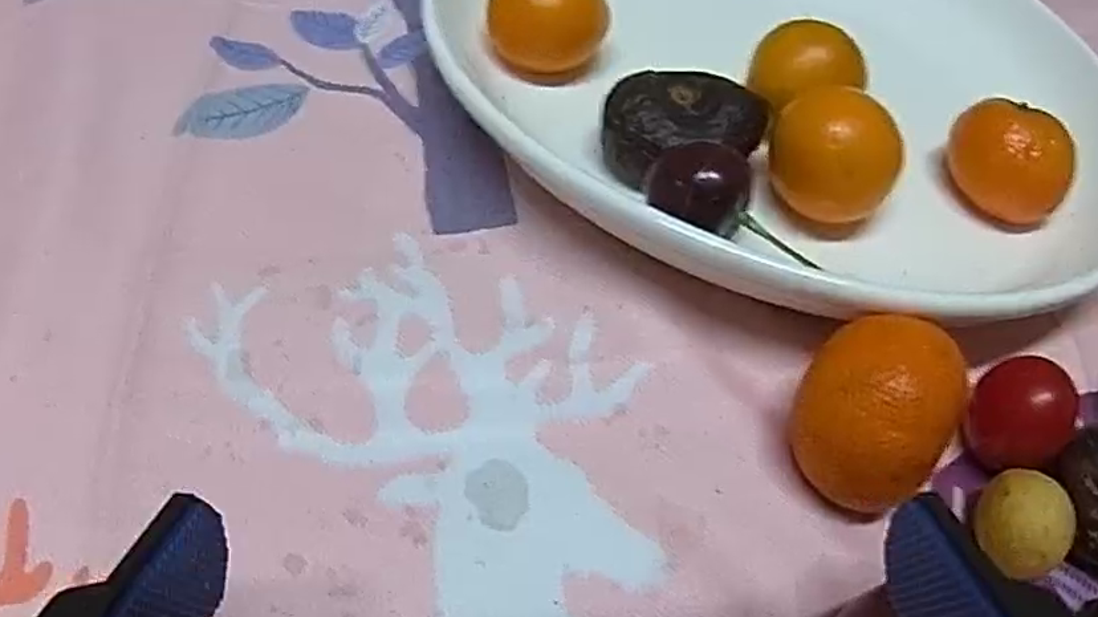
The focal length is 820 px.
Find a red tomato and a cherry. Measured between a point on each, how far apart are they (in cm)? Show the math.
Red tomato: pixel (1020, 411), depth ≈ 16.7 cm
Cherry: pixel (698, 186), depth ≈ 18.8 cm
Gap across the image ≈ 9.2 cm
Depth gap = 18.8 - 16.7 = 2.1 cm
Straight-line distance = sqrt(gap across the image^2 + depth gap^2) = sqrt(9.2^2 + 2.1^2) = 9.4 cm
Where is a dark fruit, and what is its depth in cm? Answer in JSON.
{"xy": [683, 117], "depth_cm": 21.3}
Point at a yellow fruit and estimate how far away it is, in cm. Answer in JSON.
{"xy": [1024, 523], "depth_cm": 15.2}
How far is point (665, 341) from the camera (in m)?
0.195
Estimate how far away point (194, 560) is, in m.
0.096
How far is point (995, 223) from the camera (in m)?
0.230
